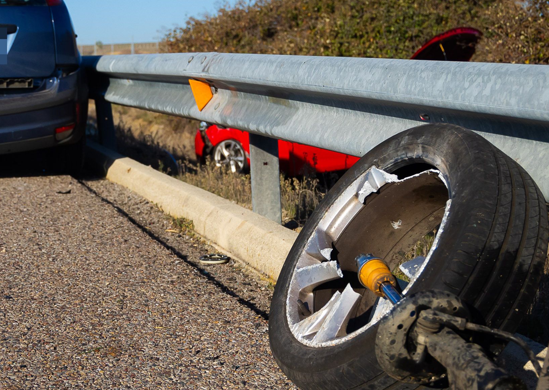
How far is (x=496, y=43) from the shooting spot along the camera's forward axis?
6.45m

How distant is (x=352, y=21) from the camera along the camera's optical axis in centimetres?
1024

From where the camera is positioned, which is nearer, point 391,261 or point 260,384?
point 260,384

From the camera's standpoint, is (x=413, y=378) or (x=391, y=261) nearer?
(x=413, y=378)

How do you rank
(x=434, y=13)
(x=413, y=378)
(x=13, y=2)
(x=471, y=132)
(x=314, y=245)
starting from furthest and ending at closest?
(x=434, y=13) → (x=13, y=2) → (x=314, y=245) → (x=471, y=132) → (x=413, y=378)

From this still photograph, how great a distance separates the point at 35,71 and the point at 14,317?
116 inches

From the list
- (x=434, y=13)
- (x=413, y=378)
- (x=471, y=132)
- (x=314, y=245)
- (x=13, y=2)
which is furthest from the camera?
(x=434, y=13)

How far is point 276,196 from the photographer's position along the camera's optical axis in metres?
4.15

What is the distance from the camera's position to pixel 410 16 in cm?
1007

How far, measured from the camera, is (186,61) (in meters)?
4.77

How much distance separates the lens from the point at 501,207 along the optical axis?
81.8 inches

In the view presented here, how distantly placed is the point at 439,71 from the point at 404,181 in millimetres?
386

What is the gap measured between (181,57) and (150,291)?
2.04 m

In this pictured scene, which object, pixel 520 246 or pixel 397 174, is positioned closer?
pixel 520 246

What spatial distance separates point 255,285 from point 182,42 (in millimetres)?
11865

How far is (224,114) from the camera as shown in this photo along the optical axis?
439cm

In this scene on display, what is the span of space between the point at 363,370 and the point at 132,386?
2.72ft

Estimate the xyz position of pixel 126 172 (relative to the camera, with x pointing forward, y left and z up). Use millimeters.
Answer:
(5825, 1135, 176)

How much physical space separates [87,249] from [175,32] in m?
12.0

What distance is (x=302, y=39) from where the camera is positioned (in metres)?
11.2

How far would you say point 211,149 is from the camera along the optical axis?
8.18m

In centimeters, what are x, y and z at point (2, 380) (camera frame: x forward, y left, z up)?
(242, 89, -61)

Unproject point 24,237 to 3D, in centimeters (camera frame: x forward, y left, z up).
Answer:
(420, 140, -24)
